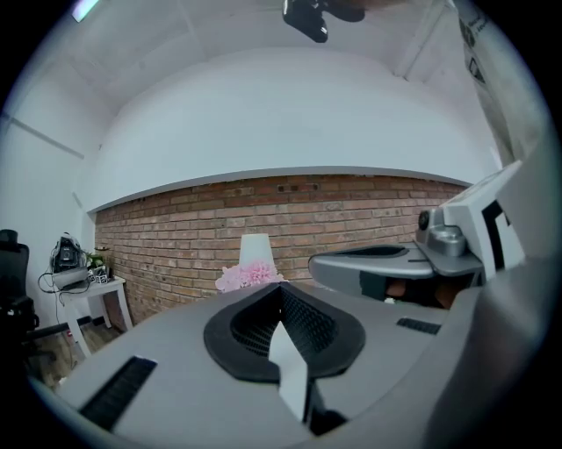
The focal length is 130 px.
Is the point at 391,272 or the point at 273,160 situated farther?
the point at 273,160

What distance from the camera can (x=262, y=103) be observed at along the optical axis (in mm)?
630

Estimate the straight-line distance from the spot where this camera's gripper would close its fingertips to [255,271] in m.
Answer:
0.103

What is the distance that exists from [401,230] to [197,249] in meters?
1.263

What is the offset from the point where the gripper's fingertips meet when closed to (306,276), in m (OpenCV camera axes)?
(0.135, 0.234, 0.550)

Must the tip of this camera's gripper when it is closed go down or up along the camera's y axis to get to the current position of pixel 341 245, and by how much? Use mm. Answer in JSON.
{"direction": "down", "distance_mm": 71}

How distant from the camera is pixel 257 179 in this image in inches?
28.95

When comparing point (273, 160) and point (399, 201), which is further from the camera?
point (399, 201)

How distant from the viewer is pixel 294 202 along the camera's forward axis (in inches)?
28.02

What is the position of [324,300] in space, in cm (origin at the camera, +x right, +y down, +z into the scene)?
(2.9, 5.1, 7.6)

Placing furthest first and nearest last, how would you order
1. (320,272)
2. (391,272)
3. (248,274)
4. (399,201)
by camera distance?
(399,201) → (248,274) → (320,272) → (391,272)

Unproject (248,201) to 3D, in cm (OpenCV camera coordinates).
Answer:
(-17.1, -11.7, 72.3)

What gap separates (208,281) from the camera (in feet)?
2.224

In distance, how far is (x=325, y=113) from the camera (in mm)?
606

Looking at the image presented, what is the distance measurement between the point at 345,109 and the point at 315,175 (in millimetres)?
474

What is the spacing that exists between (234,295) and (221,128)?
84.8 centimetres

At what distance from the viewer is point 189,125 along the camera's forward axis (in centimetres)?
64.3

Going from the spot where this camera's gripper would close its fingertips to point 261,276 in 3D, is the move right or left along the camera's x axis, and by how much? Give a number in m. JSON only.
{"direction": "left", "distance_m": 0.037}

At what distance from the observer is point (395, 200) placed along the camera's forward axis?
0.685 metres

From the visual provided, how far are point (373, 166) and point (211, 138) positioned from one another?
88.7cm

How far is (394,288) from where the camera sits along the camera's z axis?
0.064 m

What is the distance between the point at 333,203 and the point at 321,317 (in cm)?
71.4

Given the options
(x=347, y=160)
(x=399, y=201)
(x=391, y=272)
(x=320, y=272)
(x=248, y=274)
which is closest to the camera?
(x=391, y=272)

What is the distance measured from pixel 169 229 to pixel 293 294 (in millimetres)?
980

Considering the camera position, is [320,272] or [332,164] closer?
[320,272]

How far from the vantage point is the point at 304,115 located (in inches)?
23.97

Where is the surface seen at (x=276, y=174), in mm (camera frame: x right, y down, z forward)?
(-18, -246, 665)
